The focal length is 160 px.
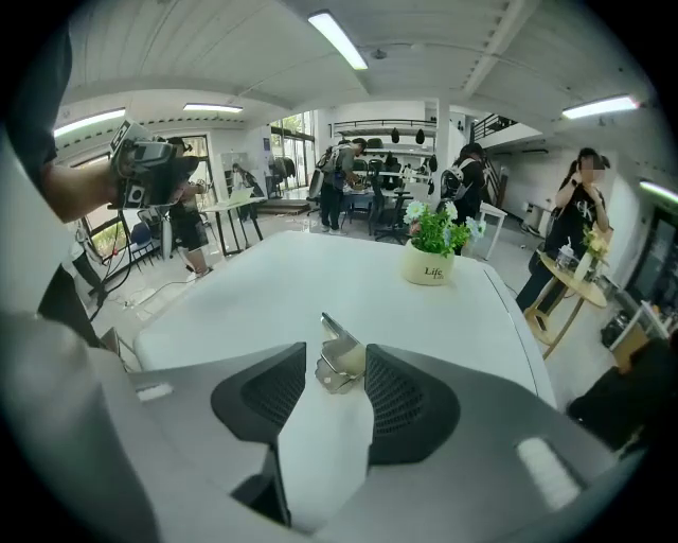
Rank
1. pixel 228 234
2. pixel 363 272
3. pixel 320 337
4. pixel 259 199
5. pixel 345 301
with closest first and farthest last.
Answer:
1. pixel 320 337
2. pixel 345 301
3. pixel 363 272
4. pixel 259 199
5. pixel 228 234

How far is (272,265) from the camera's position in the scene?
0.43 meters

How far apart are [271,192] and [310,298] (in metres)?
5.86

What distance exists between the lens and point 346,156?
2030 millimetres

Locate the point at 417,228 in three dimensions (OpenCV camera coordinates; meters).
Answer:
(0.162, -0.074, 0.290)

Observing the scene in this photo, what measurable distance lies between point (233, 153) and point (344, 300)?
553.6 centimetres

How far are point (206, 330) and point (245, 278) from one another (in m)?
0.16

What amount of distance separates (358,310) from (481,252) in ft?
9.64

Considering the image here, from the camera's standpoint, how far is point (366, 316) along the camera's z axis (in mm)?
278

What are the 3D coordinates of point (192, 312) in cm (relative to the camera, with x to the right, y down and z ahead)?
(-31.3, 10.1, 27.7)

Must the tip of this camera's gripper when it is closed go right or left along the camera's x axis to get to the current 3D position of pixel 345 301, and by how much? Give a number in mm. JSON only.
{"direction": "right", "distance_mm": 28}

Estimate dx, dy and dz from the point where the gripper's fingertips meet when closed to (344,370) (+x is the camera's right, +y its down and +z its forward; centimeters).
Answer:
(1.8, 6.2, 5.2)

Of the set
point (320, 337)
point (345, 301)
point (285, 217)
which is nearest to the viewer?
point (320, 337)

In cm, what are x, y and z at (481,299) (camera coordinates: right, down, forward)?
(33.0, 7.6, 28.6)

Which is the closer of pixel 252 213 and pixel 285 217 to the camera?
pixel 252 213

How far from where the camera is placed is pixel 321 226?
124.66 inches

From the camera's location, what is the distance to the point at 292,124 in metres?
4.55

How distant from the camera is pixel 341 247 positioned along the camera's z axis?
51.3cm

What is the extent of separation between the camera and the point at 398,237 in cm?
231.7

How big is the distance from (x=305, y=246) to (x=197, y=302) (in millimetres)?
349

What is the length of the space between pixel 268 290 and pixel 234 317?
0.10 metres

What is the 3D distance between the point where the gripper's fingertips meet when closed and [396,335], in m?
0.18

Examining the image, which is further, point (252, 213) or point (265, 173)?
point (265, 173)

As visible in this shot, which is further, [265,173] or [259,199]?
[265,173]

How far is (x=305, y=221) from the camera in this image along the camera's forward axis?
3.50 metres

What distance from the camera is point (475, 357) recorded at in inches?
7.28

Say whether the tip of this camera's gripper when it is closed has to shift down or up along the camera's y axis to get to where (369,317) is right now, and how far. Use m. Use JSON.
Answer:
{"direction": "down", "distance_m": 0.038}
